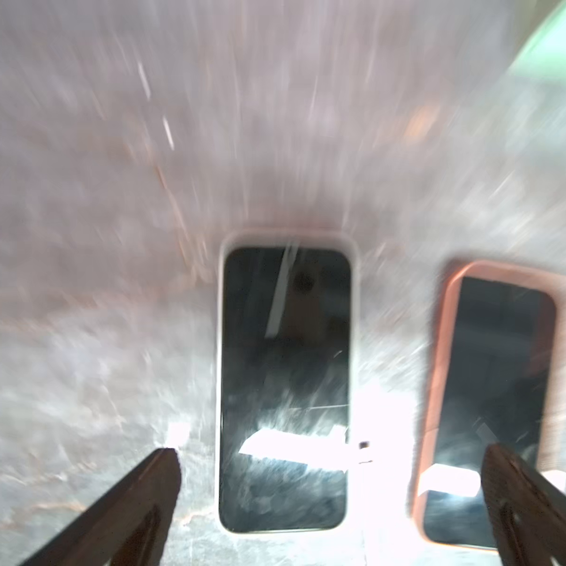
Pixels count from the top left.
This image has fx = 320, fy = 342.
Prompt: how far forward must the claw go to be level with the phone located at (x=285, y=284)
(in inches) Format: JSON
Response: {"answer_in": 3.7}

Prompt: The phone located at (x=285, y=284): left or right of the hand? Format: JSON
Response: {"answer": "left"}

